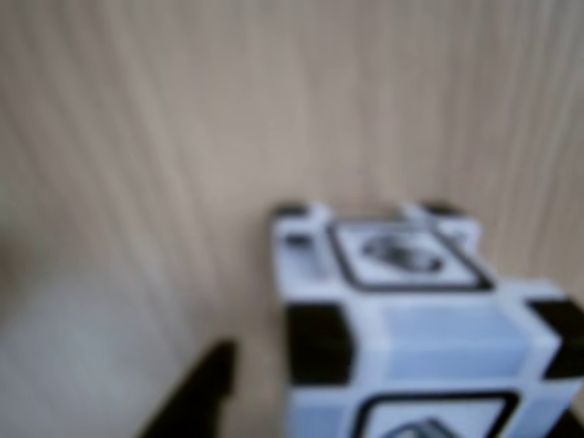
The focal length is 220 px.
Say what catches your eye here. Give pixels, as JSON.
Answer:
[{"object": "cube", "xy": [411, 320]}]

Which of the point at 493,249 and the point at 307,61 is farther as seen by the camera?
the point at 493,249

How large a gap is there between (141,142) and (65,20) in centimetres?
3.7

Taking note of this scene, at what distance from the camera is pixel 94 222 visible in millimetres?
87

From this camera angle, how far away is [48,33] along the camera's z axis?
6.3cm

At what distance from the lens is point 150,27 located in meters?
0.06

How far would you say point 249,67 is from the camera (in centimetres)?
6.7

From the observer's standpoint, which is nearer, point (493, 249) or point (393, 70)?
point (393, 70)

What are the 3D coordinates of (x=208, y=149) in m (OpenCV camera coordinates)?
(-0.026, -0.024, 0.076)

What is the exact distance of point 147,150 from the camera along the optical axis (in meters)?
0.08

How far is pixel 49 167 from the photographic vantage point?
7.9 centimetres

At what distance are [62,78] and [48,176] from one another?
3.5 cm

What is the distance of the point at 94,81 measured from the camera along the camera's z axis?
6.8 centimetres

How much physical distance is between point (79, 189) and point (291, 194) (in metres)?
0.08

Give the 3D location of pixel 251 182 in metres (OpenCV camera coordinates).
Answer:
(-0.012, -0.013, 0.081)

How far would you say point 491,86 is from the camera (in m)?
0.07
